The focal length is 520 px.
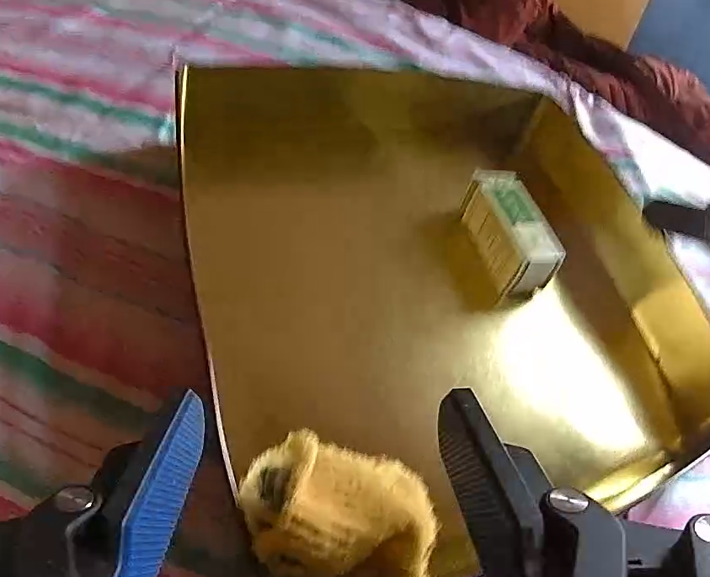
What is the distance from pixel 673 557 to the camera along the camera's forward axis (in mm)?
68

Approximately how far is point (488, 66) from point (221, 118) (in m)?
0.296

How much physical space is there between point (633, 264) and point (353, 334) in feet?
0.649

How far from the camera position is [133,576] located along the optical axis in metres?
0.066

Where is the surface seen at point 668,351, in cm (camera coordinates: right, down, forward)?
(19.9, 4.2, 28.4)

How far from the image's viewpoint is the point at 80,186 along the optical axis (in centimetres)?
25.2

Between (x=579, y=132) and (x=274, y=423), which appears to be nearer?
(x=274, y=423)

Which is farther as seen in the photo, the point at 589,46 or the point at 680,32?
the point at 680,32

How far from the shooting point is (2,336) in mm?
191

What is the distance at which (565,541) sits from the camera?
0.235 ft

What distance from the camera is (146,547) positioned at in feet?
0.243

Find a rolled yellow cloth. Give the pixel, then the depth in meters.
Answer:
(339, 514), 0.131 meters

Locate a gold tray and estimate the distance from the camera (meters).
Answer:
(398,345), 0.250 meters

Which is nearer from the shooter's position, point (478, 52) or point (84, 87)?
point (84, 87)

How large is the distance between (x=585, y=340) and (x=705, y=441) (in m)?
0.098

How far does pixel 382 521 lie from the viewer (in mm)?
137

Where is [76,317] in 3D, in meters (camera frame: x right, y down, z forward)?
(-0.125, 0.014, 0.209)

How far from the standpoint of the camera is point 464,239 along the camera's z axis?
1.003 ft

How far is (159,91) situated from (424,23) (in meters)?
0.302
